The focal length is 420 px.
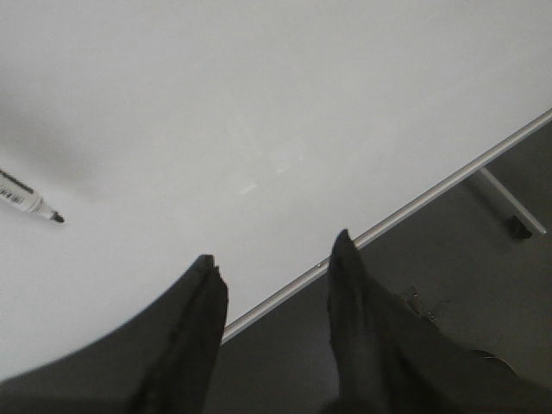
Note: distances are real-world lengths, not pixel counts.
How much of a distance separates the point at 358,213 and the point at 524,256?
0.947 meters

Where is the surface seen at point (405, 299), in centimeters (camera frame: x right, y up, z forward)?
(34.3, -29.8, 113.1)

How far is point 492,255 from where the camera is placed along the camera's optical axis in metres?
1.176

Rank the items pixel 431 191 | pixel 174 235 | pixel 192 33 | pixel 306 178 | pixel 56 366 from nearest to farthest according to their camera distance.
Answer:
pixel 56 366, pixel 192 33, pixel 174 235, pixel 306 178, pixel 431 191

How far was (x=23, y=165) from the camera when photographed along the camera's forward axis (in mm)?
288

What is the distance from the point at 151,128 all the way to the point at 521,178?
1255mm

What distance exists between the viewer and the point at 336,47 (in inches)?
13.95

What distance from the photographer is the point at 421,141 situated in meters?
0.450

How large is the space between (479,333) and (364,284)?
3.816 feet

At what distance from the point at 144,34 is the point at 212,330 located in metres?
0.241

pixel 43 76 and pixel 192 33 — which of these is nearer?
pixel 43 76

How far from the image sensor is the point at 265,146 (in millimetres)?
366

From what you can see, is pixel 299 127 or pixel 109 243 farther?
pixel 299 127

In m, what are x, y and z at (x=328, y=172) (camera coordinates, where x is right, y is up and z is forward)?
(0.050, 0.015, 0.410)

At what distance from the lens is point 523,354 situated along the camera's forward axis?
106.5 centimetres

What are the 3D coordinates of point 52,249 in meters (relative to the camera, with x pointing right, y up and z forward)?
(-0.169, -0.047, 0.321)

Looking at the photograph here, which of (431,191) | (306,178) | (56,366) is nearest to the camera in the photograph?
(56,366)

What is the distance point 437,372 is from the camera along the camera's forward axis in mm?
67

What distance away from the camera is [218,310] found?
10.9cm

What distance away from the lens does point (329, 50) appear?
35.3 cm

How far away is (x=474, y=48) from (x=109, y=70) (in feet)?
1.128

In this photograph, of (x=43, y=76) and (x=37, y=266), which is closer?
(x=43, y=76)

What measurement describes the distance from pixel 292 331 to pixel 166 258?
0.799 m
